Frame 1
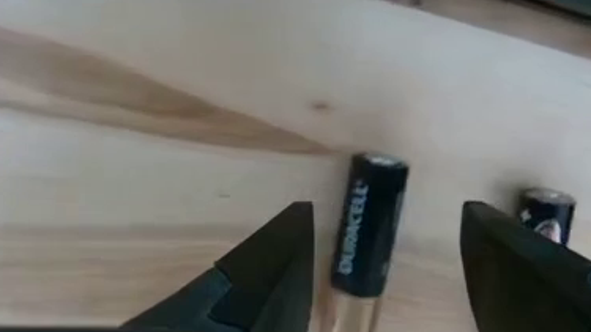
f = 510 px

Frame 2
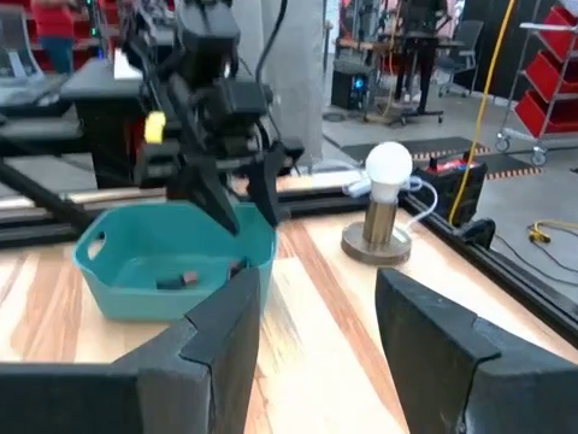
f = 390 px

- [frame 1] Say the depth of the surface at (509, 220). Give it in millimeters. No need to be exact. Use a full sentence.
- Along the camera's viewing axis, the surface at (509, 220) is 91 mm out.
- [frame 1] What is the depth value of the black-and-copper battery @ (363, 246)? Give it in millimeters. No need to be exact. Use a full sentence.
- The distance from the camera to the black-and-copper battery @ (363, 246) is 125 mm.
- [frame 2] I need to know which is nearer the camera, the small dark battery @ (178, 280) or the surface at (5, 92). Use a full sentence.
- Of the small dark battery @ (178, 280) and the surface at (5, 92), nearest the camera position is the small dark battery @ (178, 280).
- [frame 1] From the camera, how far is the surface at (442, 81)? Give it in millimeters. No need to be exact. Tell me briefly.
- The surface at (442, 81) is at a depth of 125 mm.
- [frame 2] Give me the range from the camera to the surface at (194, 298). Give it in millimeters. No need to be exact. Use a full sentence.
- The photo places the surface at (194, 298) at a depth of 386 mm.
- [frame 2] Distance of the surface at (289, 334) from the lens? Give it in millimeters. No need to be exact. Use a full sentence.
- Along the camera's viewing axis, the surface at (289, 334) is 408 mm out.
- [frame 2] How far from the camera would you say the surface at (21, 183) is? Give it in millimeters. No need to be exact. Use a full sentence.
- The surface at (21, 183) lies at roughly 490 mm from the camera.
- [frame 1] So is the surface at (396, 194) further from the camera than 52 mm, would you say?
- Yep.
